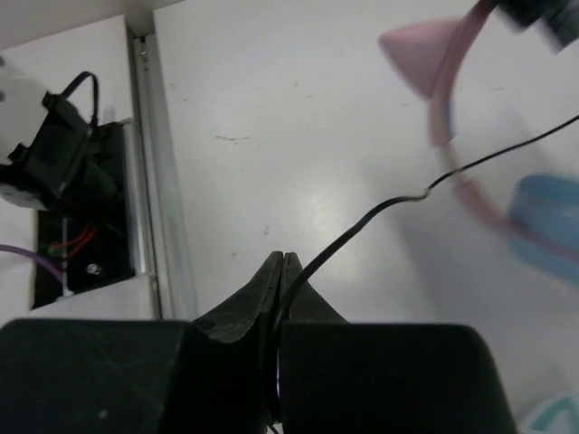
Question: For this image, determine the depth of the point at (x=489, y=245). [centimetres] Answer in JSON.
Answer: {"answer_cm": 32.9}

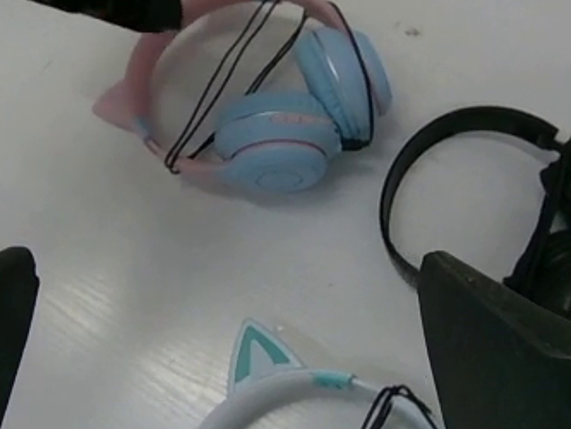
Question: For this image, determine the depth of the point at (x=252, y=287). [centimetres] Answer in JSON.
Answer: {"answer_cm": 48.7}

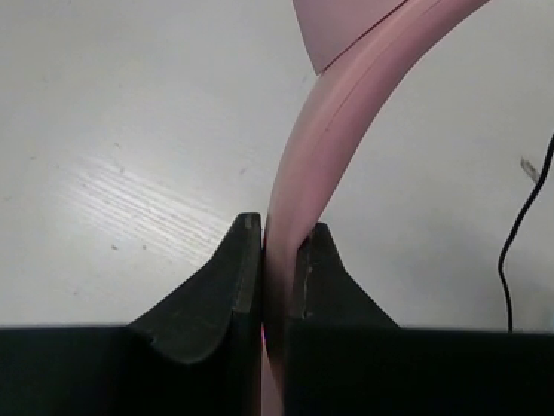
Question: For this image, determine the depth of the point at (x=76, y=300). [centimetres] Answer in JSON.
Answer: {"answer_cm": 51.9}

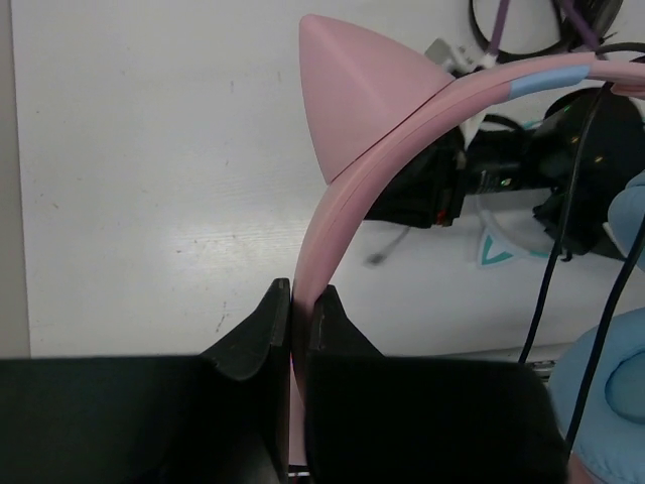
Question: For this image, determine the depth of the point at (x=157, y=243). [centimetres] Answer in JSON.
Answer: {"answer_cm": 52.0}

